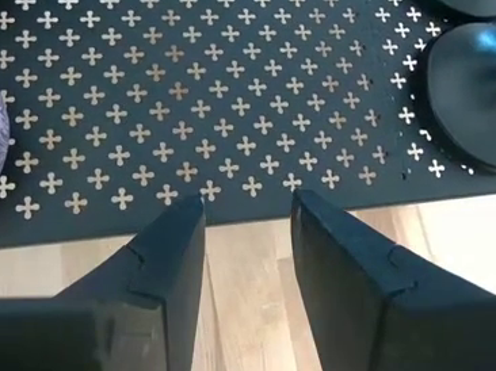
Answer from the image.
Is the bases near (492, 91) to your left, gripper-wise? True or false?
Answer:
false
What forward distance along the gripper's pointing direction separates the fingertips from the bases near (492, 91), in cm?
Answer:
7.8 cm
